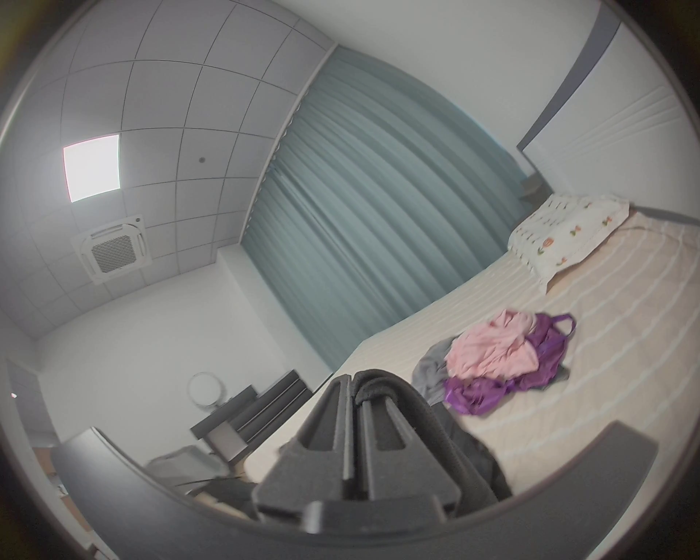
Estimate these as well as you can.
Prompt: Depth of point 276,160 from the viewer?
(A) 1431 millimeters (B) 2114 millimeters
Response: B

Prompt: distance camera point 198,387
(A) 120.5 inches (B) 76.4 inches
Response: B

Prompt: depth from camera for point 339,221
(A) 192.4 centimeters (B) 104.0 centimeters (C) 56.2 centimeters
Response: A

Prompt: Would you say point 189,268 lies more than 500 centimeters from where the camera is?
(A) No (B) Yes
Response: A

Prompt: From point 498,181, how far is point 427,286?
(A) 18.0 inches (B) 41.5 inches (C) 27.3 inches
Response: B

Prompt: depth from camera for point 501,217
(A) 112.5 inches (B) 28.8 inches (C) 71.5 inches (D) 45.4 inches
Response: D

